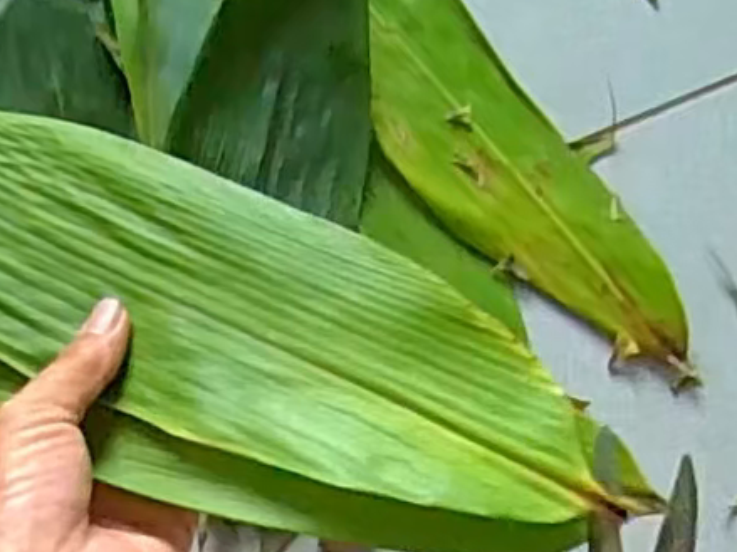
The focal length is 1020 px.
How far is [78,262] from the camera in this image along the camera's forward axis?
1.195 feet

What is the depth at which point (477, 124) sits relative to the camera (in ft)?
1.76

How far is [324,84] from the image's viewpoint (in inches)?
20.26

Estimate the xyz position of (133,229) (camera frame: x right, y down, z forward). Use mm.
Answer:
(-84, -17, 361)

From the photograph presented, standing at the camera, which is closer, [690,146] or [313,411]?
[313,411]

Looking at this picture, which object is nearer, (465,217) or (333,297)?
(333,297)

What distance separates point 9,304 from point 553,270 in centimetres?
27.5

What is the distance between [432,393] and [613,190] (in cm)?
26.8

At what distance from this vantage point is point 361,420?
0.32 metres

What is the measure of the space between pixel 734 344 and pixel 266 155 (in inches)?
10.01

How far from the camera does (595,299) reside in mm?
520

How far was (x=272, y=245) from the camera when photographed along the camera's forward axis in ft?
1.14

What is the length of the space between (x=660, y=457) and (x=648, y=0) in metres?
0.25

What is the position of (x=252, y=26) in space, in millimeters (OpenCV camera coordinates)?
(-57, -123, 502)

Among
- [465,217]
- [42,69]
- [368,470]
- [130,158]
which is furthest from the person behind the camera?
[465,217]

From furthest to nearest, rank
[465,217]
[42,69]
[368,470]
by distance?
1. [465,217]
2. [42,69]
3. [368,470]

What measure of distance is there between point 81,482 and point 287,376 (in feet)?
0.24

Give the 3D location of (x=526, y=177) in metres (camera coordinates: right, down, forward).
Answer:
(0.080, -0.051, 0.530)

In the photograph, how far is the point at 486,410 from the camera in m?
0.32

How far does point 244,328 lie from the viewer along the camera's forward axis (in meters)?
0.34

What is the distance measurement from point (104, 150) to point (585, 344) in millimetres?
266

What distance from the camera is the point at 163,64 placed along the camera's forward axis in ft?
1.66

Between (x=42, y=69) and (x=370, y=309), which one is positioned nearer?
(x=370, y=309)
